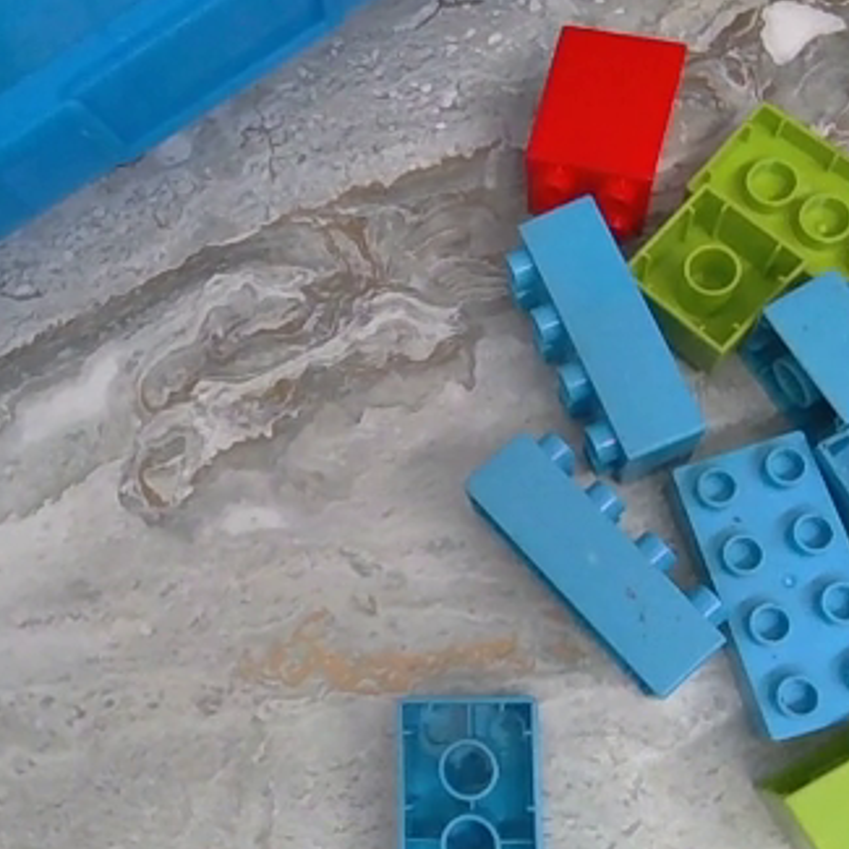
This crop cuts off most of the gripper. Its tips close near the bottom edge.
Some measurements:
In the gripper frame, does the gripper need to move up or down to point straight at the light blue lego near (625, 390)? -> down
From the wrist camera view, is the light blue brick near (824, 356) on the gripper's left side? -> No
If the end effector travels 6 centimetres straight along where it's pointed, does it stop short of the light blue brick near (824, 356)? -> Yes
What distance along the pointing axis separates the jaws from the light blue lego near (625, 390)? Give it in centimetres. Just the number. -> 14.5
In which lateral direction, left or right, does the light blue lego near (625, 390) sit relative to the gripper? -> right
